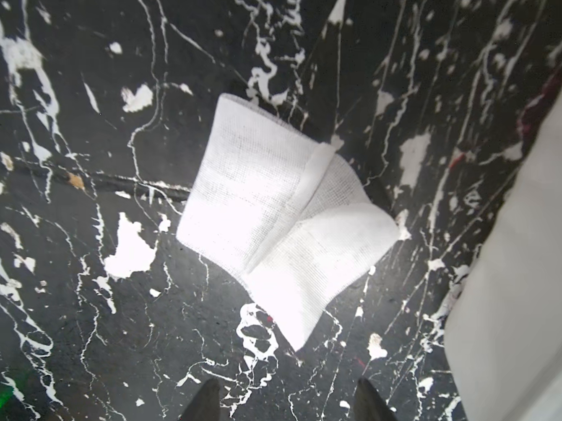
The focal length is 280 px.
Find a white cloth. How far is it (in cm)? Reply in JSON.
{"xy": [282, 218], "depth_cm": 12.9}
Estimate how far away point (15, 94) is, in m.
0.118
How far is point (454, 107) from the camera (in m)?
0.104
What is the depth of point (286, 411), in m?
0.198
